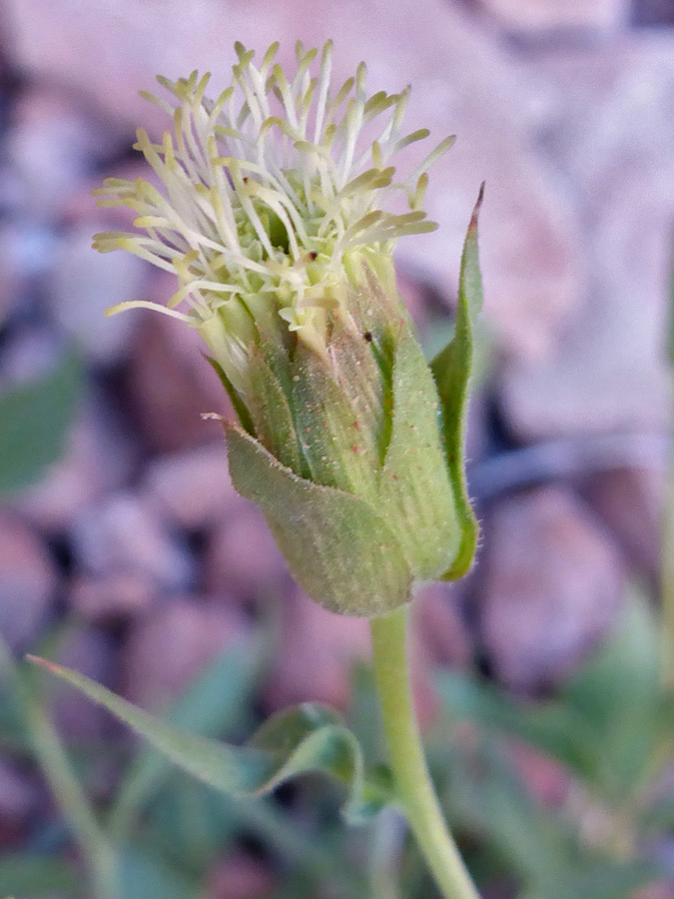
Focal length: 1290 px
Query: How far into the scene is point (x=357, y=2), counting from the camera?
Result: 7.2 inches or so.
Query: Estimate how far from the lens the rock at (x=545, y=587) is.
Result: Approximately 4.9 inches.
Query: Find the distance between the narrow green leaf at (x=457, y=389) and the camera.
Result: The narrow green leaf at (x=457, y=389) sits about 1.7 inches away.
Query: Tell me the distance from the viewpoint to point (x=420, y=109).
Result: About 6.8 inches from the camera.
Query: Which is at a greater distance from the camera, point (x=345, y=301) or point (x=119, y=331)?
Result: Point (x=119, y=331) is farther.
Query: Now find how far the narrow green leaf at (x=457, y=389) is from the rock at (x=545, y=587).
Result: Approximately 3.3 inches.
